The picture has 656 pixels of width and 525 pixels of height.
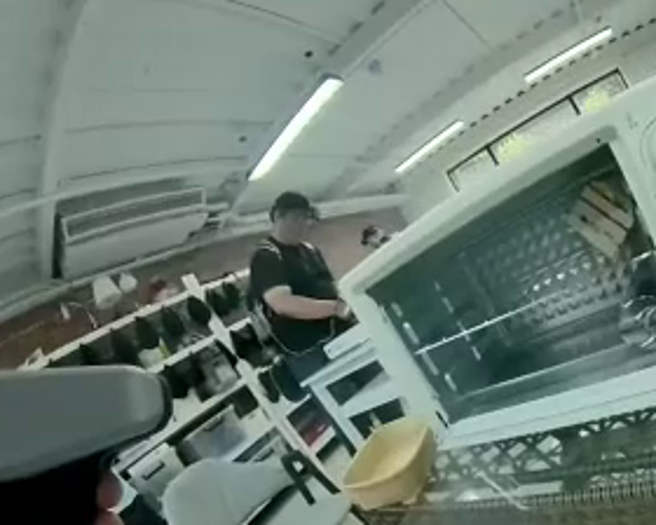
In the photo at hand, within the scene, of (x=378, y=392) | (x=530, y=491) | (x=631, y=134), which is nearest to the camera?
(x=631, y=134)

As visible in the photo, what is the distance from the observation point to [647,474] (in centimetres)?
15.0

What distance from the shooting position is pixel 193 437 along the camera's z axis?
98.25 inches

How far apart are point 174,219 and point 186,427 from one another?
186.1 cm

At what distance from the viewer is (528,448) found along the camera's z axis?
0.311 m

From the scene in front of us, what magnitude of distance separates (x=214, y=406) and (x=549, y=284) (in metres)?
2.734

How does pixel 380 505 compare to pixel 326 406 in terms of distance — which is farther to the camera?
pixel 326 406

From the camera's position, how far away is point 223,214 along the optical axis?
13.211 feet

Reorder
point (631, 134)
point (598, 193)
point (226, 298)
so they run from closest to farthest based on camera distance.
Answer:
point (631, 134) < point (598, 193) < point (226, 298)

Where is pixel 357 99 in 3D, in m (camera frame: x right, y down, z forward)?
(0.221, -1.711, 3.826)

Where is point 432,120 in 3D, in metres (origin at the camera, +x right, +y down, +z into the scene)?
(1.194, -1.841, 4.422)

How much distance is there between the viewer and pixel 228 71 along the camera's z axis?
107.51 inches

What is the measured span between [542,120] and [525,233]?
16.086ft

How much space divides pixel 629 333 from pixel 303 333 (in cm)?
171.2

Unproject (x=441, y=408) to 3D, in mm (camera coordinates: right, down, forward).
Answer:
(140, 190, 420)

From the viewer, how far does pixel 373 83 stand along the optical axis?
365.3cm

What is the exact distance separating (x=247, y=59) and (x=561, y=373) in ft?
9.826

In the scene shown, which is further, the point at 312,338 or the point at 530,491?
the point at 312,338

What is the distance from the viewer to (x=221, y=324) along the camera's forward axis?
310.0 cm

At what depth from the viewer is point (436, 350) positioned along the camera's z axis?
46.7 centimetres

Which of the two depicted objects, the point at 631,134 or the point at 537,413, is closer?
the point at 631,134

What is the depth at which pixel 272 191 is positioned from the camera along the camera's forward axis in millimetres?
4693

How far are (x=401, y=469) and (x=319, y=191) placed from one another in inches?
198.65
